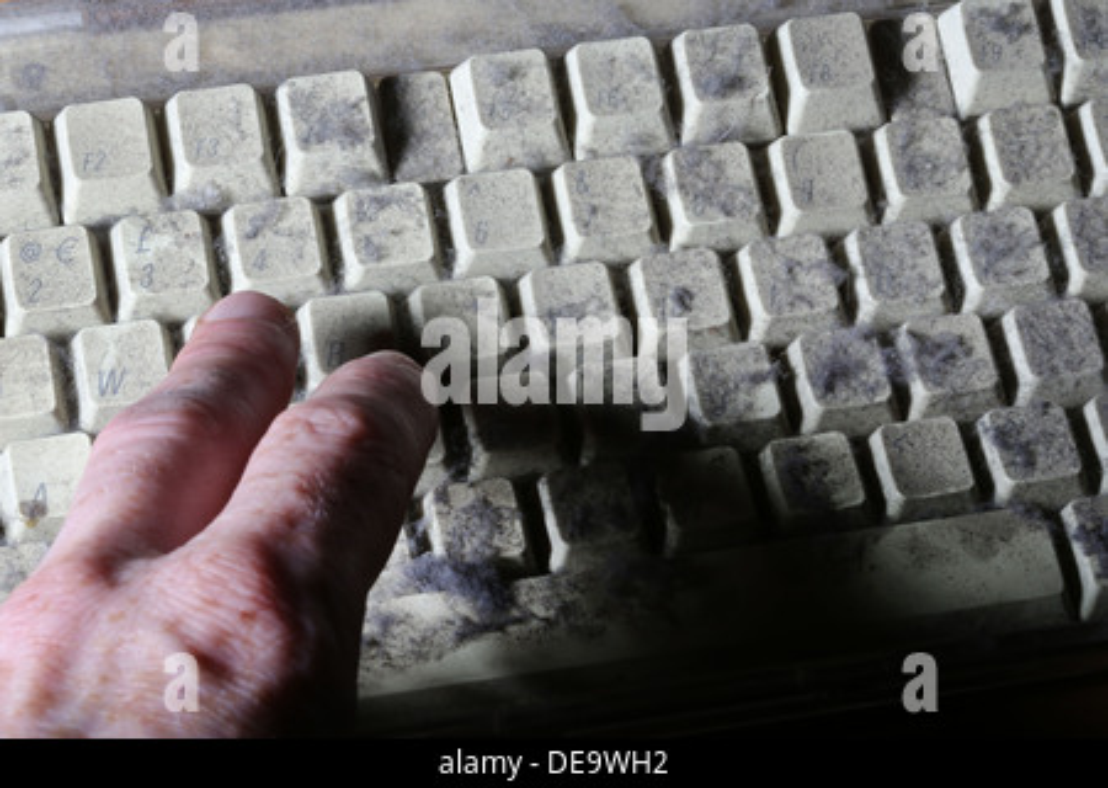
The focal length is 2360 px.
The distance from the camera to pixel (136, 168) is 379 mm.
From the lens, pixel (690, 272) is about 386 mm away.
The photo places the white keyboard key seen at (109, 161) at a depth of 379 mm.
Along the camera's viewing axis, pixel (225, 102) is 383 mm out.
The distance between the lens and pixel (853, 141) is 391 mm.
